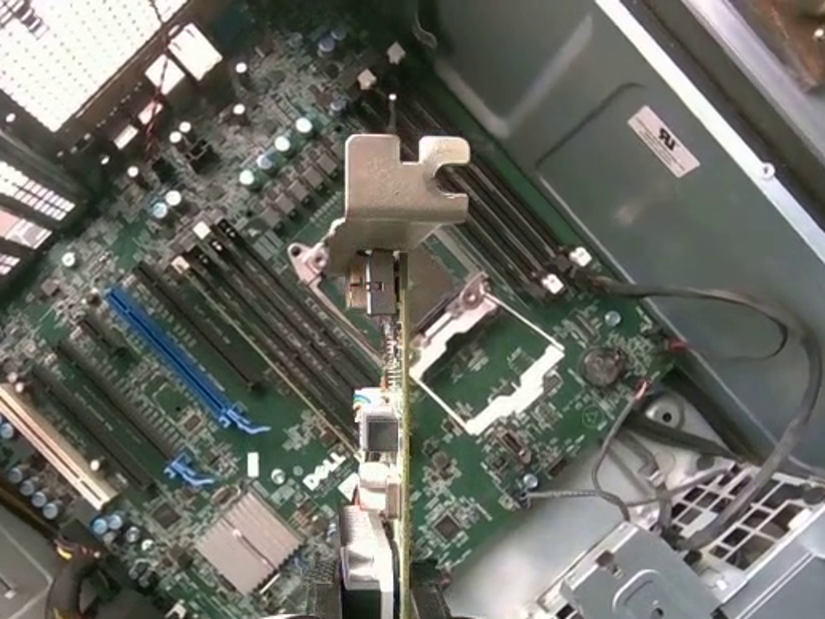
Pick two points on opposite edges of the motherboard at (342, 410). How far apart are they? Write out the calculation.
Physical size ≈ 28.2 cm
Edge pixels: (126, 167), (471, 554)
Apparent size = √((471 - 126)² + (554 - 167)²) = 518 px
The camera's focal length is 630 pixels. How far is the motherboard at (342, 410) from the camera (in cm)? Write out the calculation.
Distance = focal length · physical size / apparent size = 630 · 28.2 / 518 = 34.3 cm
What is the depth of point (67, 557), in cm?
32.2
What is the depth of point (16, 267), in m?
0.335
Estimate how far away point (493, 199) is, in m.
0.341
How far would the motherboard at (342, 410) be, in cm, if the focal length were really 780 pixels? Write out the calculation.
Distance = focal length · physical size / apparent size = 780 · 28.2 / 518 = 42.5 cm
